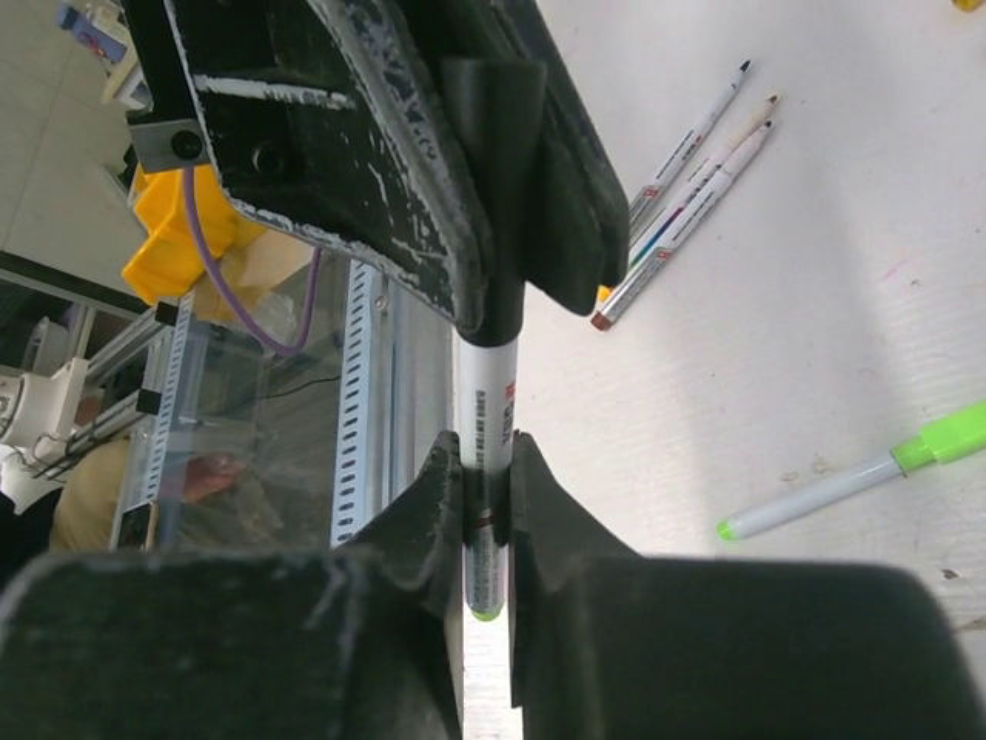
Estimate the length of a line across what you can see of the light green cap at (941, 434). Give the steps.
True size ≈ 1.4 cm
Opposite edges: (935, 420), (952, 460)
Size in the image = √((952 − 935)² + (460 − 420)²) = 43 px
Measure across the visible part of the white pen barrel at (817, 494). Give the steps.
True size ≈ 7.0 cm
Opposite edges: (723, 534), (896, 461)
Size in the image = √((896 − 723)² + (534 − 461)²) = 188 px
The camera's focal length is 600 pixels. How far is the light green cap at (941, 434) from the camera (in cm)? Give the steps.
Depth = focal length × true size ÷ size in the image = 600 × 1.4 ÷ 43 = 19.5 cm
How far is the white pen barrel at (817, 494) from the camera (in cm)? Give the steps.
Depth = focal length × true size ÷ size in the image = 600 × 7.0 ÷ 188 = 22.3 cm
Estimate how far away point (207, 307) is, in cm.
74.1
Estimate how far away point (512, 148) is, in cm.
7.3
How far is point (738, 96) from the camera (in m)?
0.314
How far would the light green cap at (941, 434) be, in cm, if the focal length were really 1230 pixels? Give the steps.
Depth = focal length × true size ÷ size in the image = 1230 × 1.4 ÷ 43 = 40.0 cm
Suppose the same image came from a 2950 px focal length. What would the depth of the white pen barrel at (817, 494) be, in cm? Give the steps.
Depth = focal length × true size ÷ size in the image = 2950 × 7.0 ÷ 188 = 109.8 cm
